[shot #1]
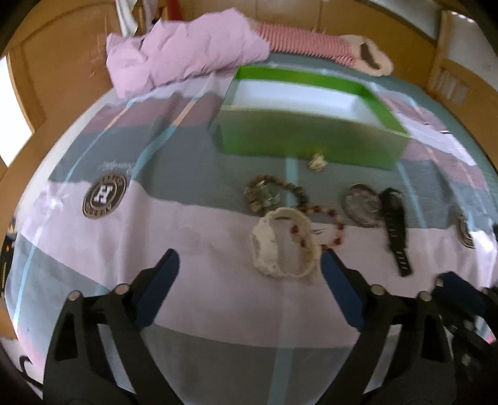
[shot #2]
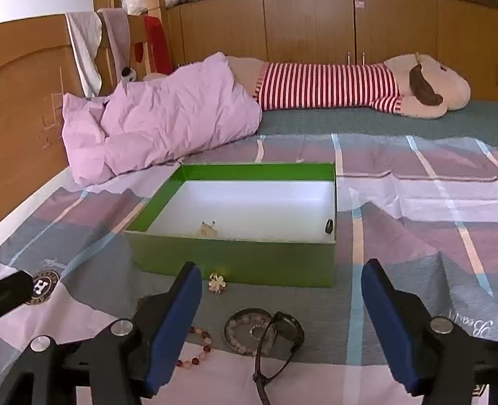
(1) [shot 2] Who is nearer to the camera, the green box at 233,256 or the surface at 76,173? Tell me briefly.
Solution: Closer: the green box at 233,256
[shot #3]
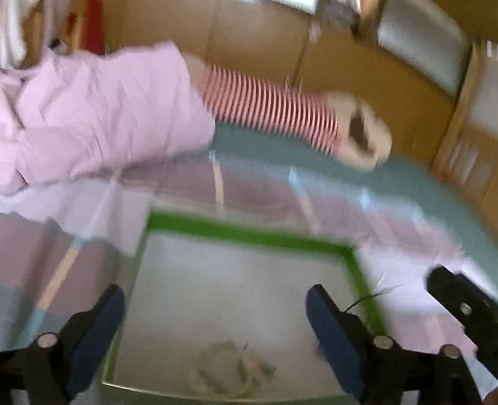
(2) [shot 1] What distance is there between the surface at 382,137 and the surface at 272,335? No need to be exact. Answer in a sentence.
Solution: The distance is about 26 centimetres.
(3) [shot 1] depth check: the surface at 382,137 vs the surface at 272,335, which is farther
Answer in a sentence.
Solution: The surface at 382,137 is farther.
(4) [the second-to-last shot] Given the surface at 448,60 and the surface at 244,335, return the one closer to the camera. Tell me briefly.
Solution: Looks like the surface at 244,335.
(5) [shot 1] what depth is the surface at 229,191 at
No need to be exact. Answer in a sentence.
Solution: It's 22 centimetres away.
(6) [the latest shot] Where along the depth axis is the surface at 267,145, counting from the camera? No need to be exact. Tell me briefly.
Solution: Depth: 79 centimetres.
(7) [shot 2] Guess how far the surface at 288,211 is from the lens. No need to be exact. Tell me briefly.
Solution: About 51 centimetres.
